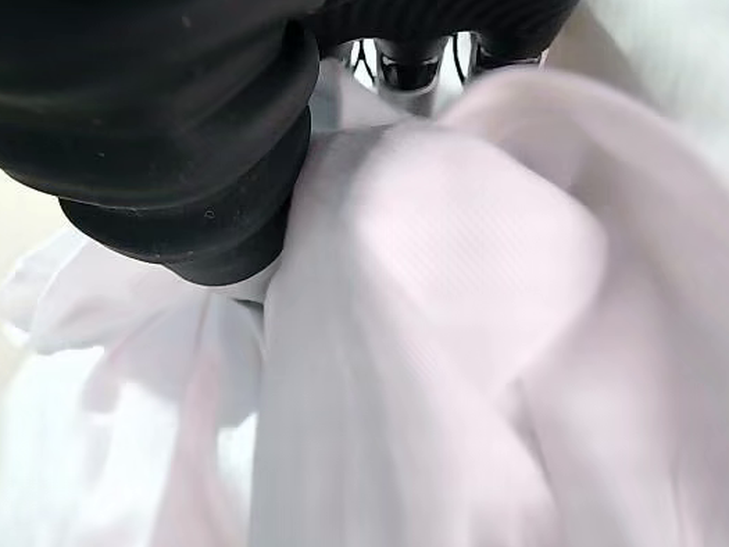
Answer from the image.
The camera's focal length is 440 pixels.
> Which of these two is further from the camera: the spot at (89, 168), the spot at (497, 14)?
the spot at (497, 14)
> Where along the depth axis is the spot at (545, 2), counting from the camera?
0.093 m
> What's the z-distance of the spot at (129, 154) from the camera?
0.059 m
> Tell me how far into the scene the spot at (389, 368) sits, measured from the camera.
0.090 m
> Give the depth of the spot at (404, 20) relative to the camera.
0.092 m
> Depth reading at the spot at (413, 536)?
0.091 m
